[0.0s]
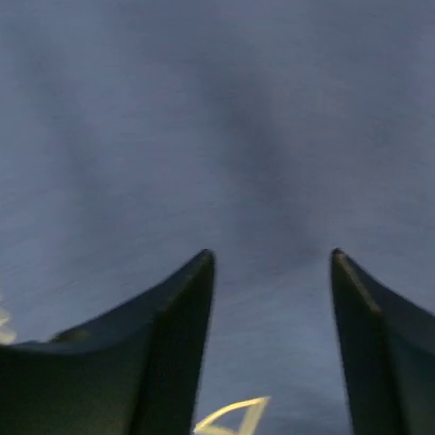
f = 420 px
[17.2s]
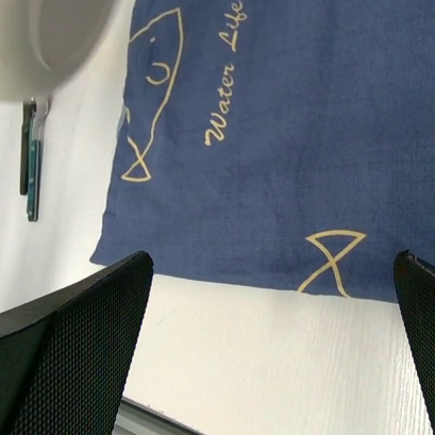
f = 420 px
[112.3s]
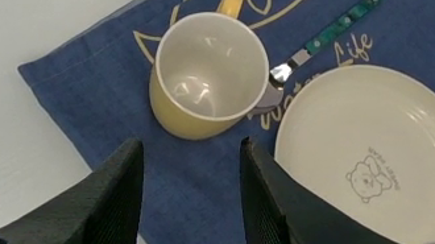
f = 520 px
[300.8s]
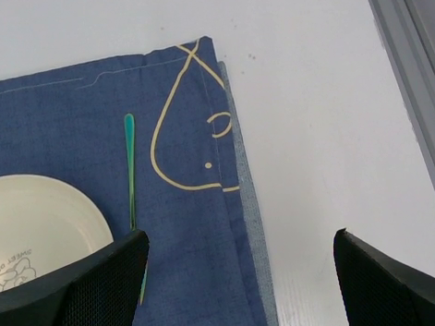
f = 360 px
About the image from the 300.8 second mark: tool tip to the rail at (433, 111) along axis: 30 cm.
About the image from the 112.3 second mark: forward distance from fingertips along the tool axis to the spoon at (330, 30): 27 cm.
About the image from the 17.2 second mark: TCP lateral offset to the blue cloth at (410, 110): 11 cm to the right.
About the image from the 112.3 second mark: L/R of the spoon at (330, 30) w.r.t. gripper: Right.
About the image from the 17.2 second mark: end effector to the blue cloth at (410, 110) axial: 18 cm.
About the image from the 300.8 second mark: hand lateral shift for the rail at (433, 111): 25 cm to the right.
